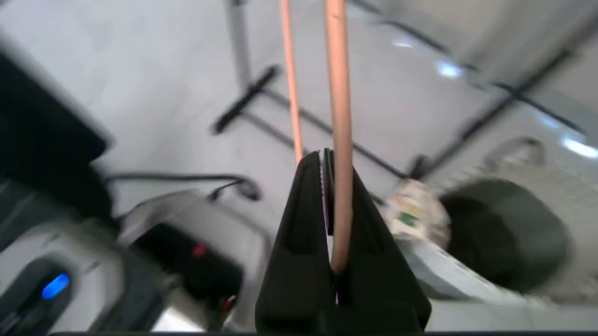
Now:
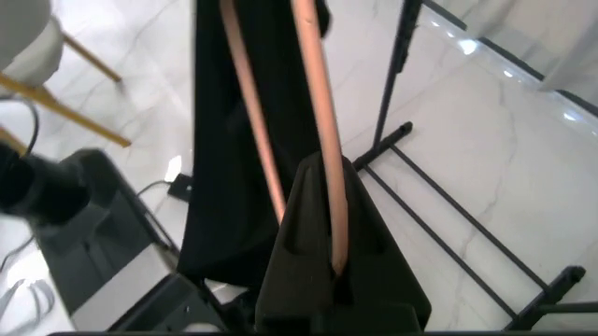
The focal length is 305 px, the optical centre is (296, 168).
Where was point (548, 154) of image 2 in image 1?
[388, 73]
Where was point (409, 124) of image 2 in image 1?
[272, 66]
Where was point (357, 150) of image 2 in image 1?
[229, 99]
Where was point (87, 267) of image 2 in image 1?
out of view
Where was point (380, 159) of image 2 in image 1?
[255, 103]
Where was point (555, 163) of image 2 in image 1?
[394, 79]
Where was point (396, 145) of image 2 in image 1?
[265, 87]
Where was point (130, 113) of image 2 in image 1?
out of view
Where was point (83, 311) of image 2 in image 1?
out of view
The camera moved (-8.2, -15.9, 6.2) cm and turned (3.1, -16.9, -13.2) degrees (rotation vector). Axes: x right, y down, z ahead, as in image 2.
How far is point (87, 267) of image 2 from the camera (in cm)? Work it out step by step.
Match in image 1: out of view, so can't triangulate
Estimated depth ≈ 40.9 cm
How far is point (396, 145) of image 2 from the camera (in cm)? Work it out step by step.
Match in image 1: (265, 87)
Lens distortion: small
Without the rotation = (265, 87) rotated by (-3.1, 16.9, 13.2) degrees = (373, 108)
Parallax in y = 108 - 145 = -37 px
Pixels from centre = 108 - 168 = -60 px
Depth = (focal length · move down - pixels from centre · move ahead) / parallax = (305 · (-15.9) - (-60) · 6.2) / (-37) = (-4849.5 - (-372)) / (-37) = -4477.5 / (-37) = 121.0 cm
